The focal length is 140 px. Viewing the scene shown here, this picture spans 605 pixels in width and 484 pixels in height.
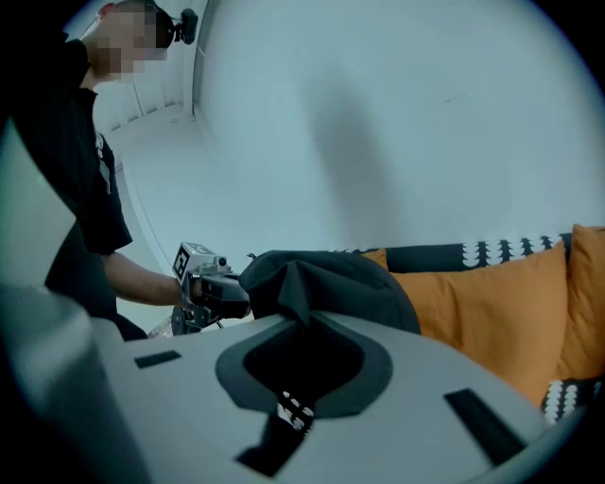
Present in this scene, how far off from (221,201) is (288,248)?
96.4 cm

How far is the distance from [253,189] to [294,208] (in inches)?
16.96

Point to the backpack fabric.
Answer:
(331, 283)

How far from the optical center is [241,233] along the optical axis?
57.11 inches

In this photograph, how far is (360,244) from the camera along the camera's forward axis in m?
0.60

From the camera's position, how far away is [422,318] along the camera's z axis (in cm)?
23.1

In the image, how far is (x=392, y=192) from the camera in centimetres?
40.3

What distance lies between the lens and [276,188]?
81.3cm

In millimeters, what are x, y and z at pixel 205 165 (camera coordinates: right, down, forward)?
(-1111, -826, 1263)

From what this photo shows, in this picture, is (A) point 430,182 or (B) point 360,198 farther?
(B) point 360,198

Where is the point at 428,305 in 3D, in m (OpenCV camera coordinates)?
(0.257, 0.137, 0.232)

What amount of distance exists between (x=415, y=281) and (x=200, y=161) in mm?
1970

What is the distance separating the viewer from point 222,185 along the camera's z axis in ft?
4.47

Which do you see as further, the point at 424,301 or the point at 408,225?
the point at 408,225

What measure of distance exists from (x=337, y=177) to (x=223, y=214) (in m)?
1.31

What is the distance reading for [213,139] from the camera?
3.792 ft

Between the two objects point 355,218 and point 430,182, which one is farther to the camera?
point 355,218

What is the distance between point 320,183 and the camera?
595 mm
